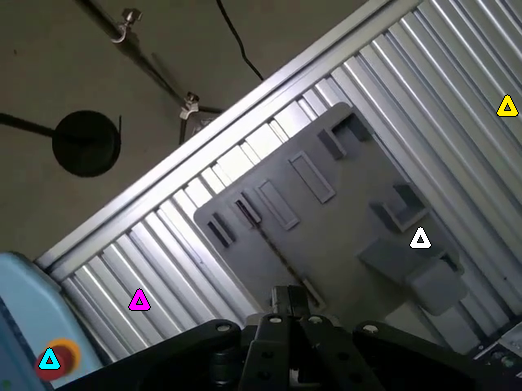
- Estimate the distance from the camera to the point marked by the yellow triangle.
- 0.350 metres
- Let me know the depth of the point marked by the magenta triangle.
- 0.355 metres
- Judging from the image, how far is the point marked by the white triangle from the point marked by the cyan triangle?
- 0.392 metres
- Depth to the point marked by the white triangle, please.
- 0.347 metres
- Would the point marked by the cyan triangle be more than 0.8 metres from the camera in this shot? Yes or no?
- No
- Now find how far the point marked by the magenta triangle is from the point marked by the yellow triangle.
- 0.458 metres
